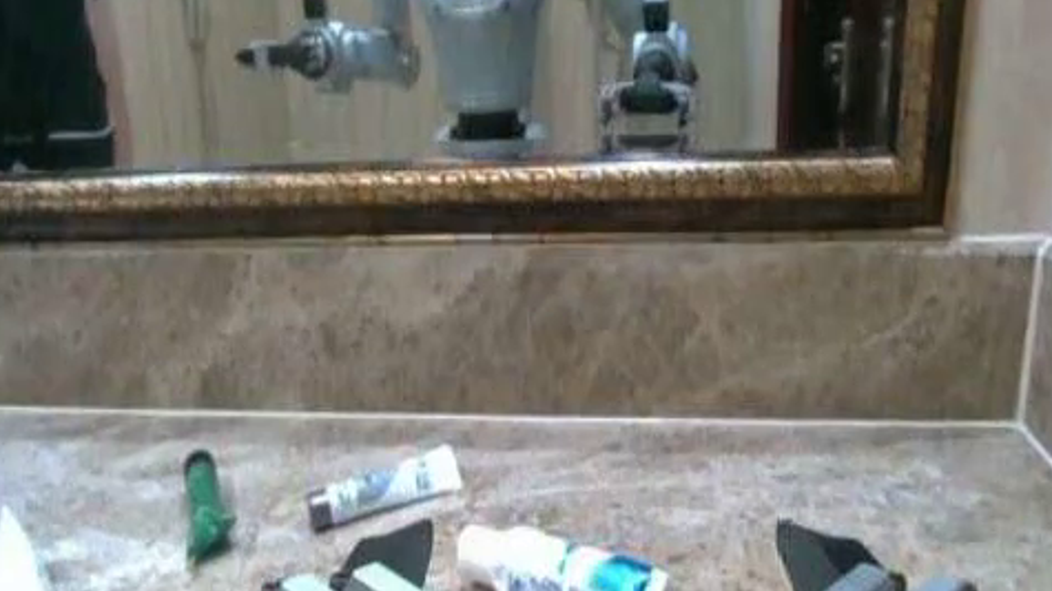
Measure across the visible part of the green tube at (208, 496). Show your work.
Physical span ≈ 8.0 cm
Edges: (208, 452), (210, 554)
Apparent span = √((210 - 208)² + (554 - 452)²) = 102 px
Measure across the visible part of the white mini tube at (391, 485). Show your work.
Physical span ≈ 11.6 cm
Edges: (309, 511), (457, 466)
Apparent span = √((457 - 309)² + (511 - 466)²) = 155 px
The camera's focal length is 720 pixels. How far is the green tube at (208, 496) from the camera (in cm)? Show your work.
Depth = focal length × physical span / apparent span = 720 × 8.0 / 102 = 56.5 cm
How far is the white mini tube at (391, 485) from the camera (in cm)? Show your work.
Depth = focal length × physical span / apparent span = 720 × 11.6 / 155 = 53.9 cm
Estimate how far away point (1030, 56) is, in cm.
56.9
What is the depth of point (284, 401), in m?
0.694
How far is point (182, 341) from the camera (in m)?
0.693
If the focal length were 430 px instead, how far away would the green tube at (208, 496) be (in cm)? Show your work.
Depth = focal length × physical span / apparent span = 430 × 8.0 / 102 = 33.7 cm
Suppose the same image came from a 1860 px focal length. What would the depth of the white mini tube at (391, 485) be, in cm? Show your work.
Depth = focal length × physical span / apparent span = 1860 × 11.6 / 155 = 139.2 cm
